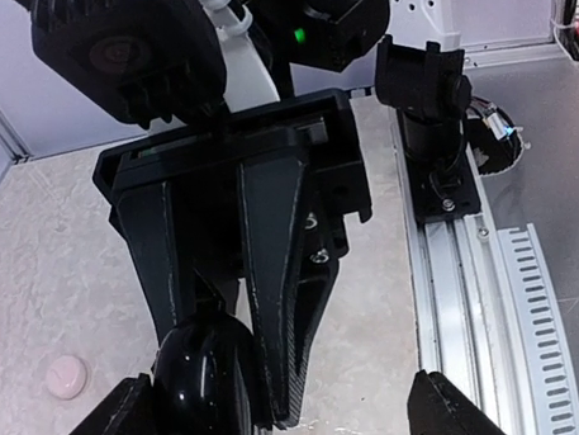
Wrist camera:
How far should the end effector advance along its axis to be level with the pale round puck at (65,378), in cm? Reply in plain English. The forward distance from the fingertips along the gripper's axis to the pale round puck at (65,378) is 20.6 centimeters.
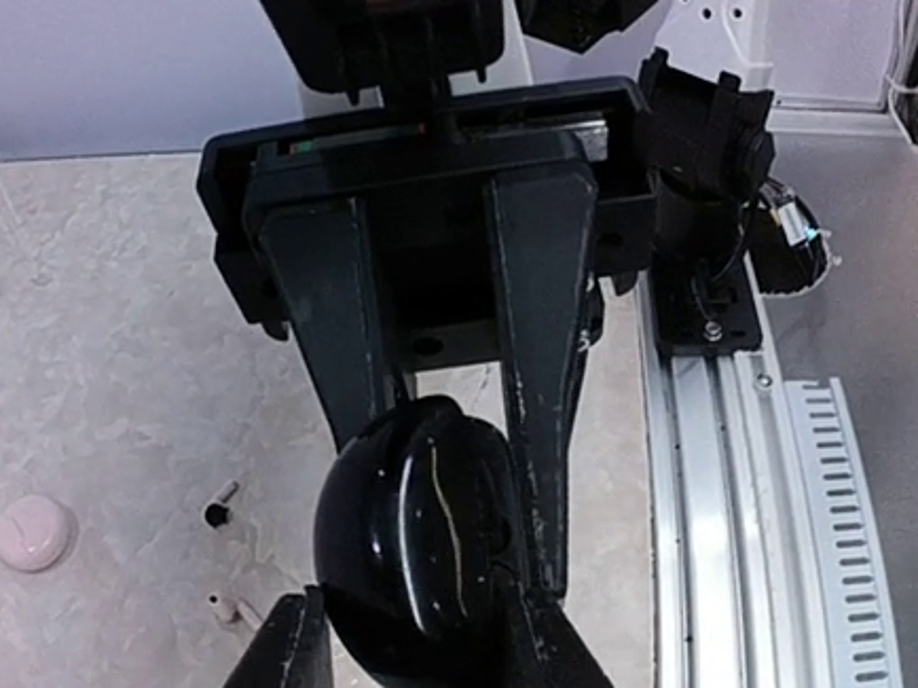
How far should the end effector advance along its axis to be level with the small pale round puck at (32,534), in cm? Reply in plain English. The forward distance from the fingertips along the gripper's axis to the small pale round puck at (32,534) is 20.5 centimeters.
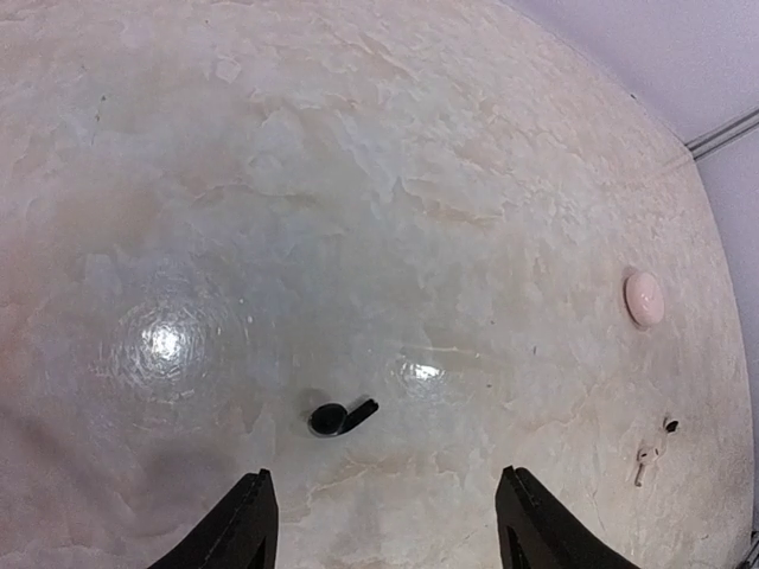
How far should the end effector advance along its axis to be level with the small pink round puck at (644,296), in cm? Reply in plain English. The forward distance from the fingertips along the gripper's axis to the small pink round puck at (644,296) is 20.6 centimeters.
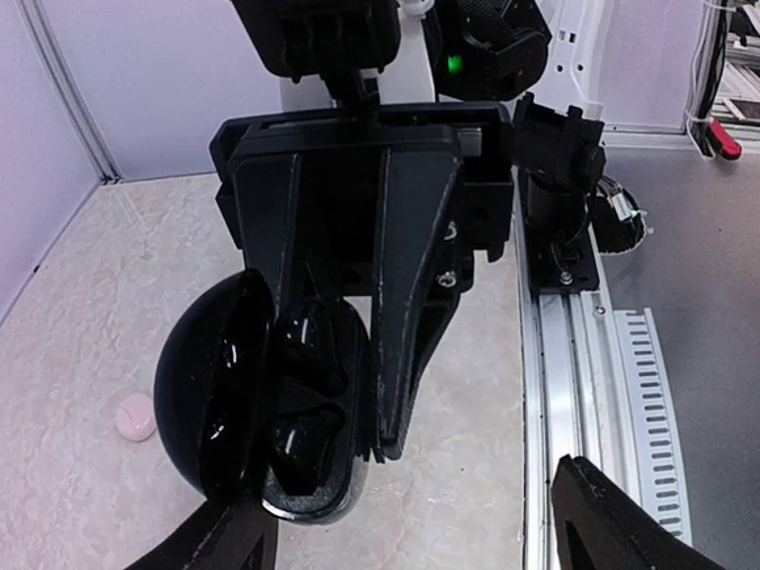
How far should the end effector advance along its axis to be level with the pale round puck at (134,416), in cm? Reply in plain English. The forward distance from the fingertips along the gripper's axis to the pale round puck at (134,416) is 20.2 centimeters.
